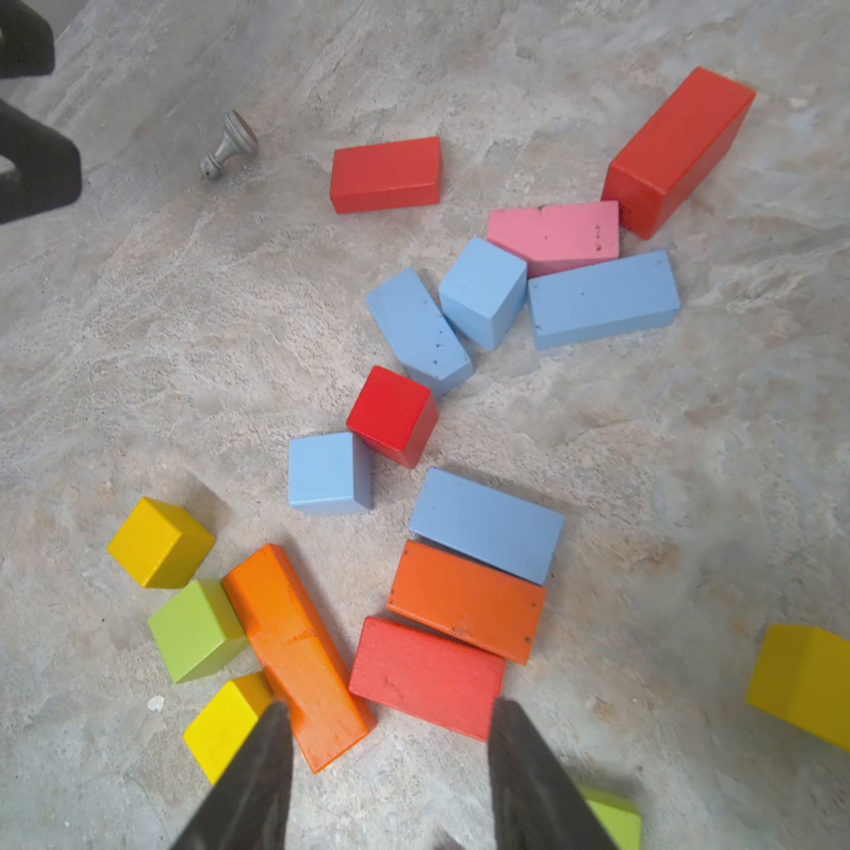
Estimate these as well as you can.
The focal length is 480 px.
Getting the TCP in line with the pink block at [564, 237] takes 0.082 m right and 0.071 m up.
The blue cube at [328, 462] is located 0.131 m from the end effector's fingertips.
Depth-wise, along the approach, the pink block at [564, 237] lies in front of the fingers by 0.188 m.
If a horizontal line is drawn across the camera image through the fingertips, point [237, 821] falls below it.
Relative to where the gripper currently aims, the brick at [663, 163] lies 0.119 m right and 0.100 m up.
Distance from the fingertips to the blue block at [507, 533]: 0.120 m.
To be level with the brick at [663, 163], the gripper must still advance 0.181 m.
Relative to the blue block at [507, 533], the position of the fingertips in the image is lower.
